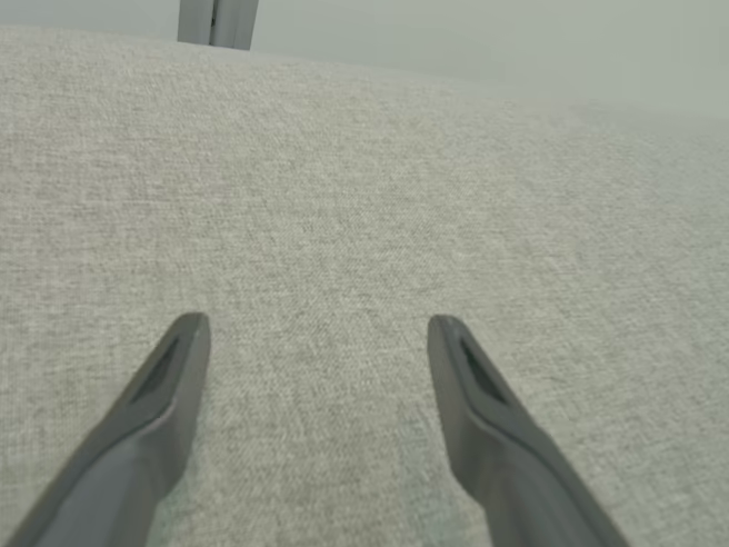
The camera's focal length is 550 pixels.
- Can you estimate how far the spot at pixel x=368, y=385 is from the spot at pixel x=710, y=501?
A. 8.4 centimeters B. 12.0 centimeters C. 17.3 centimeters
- A
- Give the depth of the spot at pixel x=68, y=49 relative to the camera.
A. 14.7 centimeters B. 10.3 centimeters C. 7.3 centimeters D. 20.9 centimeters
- D
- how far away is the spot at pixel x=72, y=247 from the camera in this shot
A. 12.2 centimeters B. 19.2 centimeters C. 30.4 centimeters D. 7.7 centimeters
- A
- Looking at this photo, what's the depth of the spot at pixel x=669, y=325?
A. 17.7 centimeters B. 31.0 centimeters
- A
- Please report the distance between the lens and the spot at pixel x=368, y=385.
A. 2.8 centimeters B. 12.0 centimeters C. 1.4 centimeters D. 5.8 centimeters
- B
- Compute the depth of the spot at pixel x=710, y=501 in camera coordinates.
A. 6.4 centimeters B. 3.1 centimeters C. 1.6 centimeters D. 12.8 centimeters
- D
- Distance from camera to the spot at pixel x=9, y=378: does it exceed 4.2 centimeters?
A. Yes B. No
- A
